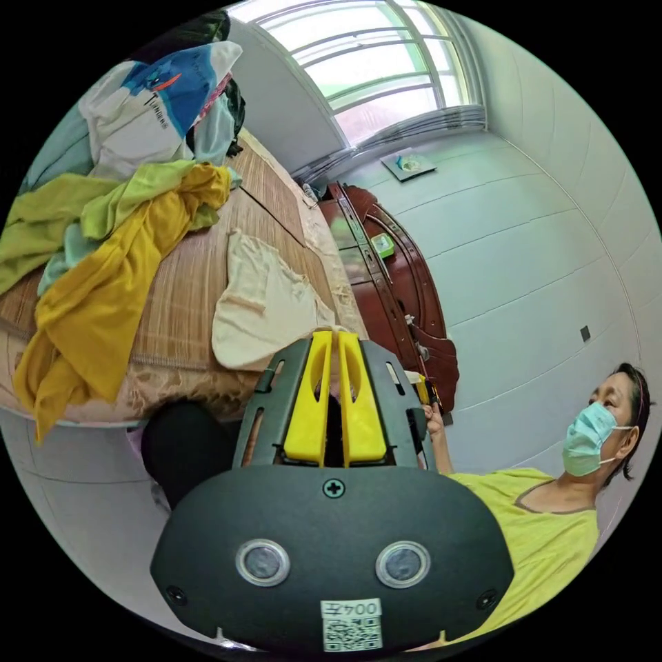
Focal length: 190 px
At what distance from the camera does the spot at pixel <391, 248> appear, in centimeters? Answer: That's 174.9 centimeters.
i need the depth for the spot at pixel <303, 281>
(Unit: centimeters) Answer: The camera is 101.0 centimeters from the spot at pixel <303, 281>.
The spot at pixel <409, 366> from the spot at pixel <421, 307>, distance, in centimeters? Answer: roughly 56.3 centimeters
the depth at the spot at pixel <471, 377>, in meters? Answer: Roughly 1.353 meters.
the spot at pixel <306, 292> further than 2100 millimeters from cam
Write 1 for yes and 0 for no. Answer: 0
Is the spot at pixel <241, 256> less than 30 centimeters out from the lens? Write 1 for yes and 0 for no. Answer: 0
